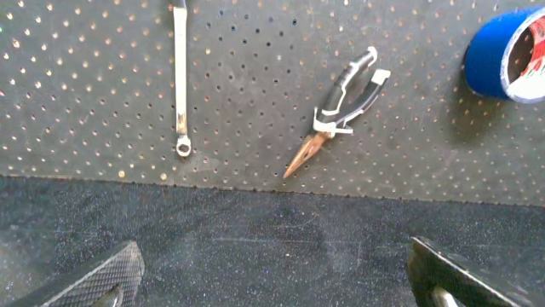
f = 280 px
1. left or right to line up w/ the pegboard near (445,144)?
right
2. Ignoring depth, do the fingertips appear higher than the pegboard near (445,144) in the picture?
no
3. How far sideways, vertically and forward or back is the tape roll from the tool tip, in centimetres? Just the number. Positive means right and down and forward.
+23.3, -3.3, +22.2
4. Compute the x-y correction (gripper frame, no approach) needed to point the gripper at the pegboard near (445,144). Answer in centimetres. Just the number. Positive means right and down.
+23.1, +7.5
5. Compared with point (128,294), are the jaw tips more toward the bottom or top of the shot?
top
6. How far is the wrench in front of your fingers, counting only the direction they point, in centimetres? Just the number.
24.1
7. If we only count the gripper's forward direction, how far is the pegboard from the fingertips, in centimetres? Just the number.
26.9
